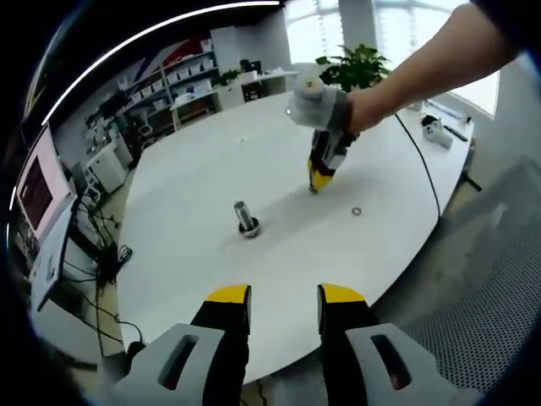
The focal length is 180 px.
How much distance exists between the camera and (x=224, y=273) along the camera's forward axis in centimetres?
26.4

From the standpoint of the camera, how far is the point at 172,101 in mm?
3381

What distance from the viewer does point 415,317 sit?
16.4 cm

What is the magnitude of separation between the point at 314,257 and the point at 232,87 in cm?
290.9

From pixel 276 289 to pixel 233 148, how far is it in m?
0.47

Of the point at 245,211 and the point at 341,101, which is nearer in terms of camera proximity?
the point at 341,101

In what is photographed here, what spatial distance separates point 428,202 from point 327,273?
0.28m

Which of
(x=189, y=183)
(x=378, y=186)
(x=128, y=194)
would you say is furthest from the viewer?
(x=128, y=194)

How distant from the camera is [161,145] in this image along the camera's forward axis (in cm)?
78.1

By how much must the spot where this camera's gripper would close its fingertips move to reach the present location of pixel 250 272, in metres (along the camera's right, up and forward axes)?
(-0.045, -0.052, 0.137)

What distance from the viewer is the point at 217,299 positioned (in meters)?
0.08

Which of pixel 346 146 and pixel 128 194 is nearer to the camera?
pixel 346 146

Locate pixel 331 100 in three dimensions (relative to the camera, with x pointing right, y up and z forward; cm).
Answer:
(6.5, 13.6, 19.5)

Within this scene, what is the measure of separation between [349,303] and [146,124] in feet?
15.90

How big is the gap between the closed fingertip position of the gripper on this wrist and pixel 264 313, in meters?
0.14

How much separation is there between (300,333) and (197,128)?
1.00 m

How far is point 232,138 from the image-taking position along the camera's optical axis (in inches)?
24.40

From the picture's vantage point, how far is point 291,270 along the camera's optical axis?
0.841 ft

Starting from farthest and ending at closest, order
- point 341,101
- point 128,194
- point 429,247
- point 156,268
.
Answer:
point 128,194, point 156,268, point 429,247, point 341,101

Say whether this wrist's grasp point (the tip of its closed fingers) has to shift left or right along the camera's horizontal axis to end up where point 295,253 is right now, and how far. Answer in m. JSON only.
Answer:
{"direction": "right", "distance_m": 0.024}

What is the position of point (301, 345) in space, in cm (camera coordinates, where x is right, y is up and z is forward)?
(2.5, -17.8, 17.7)

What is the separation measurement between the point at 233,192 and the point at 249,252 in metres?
0.17

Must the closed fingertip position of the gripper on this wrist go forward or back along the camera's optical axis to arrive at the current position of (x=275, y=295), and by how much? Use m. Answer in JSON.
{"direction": "forward", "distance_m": 0.107}

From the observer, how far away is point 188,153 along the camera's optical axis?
0.61 metres

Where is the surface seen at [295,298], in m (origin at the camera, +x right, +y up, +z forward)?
(0.019, -0.128, 0.226)

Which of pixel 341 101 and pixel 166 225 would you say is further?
pixel 166 225

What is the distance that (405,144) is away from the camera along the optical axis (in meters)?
0.47
